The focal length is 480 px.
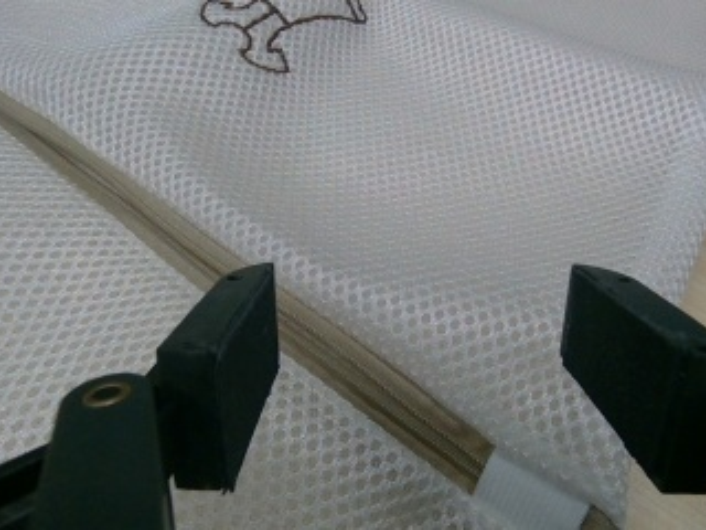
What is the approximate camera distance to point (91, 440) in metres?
0.056

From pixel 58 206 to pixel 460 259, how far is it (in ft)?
0.464

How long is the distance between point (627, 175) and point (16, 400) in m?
0.224

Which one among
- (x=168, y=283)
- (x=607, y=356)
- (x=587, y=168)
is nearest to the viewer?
(x=607, y=356)

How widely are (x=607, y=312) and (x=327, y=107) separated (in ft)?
0.522

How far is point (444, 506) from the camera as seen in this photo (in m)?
0.123

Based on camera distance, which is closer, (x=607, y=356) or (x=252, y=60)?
(x=607, y=356)

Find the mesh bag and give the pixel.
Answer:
(530, 142)

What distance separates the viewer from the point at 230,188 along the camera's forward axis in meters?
0.171

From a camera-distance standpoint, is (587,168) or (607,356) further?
(587,168)

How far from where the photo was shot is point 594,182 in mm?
190

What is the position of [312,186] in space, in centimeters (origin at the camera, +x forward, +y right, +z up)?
(18.2, -1.5, 3.0)

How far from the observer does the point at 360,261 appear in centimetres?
15.7

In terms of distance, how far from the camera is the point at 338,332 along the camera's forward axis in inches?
5.59

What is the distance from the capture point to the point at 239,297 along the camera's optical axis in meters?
0.081

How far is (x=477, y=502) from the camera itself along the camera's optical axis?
122 millimetres

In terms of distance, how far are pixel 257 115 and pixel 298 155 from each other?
2.6 centimetres

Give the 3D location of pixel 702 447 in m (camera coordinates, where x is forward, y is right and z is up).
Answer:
(0.064, 0.049, -0.025)
